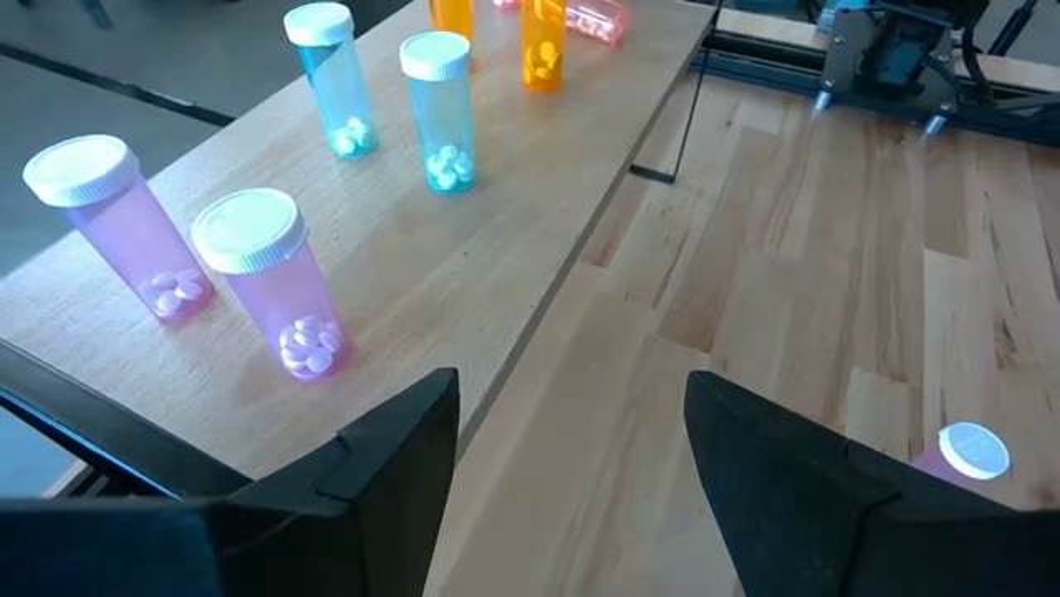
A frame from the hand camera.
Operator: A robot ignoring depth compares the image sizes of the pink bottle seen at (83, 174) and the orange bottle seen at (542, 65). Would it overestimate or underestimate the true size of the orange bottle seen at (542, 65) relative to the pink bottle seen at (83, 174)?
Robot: Underestimate
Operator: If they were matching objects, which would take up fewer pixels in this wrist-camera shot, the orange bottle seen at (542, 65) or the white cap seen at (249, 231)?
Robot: The orange bottle
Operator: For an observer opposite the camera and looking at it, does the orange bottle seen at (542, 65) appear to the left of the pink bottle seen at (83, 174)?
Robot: Yes
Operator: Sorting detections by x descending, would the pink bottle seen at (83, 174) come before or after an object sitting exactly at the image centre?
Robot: After
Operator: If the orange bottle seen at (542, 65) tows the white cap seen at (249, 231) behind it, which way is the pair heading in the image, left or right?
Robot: Right
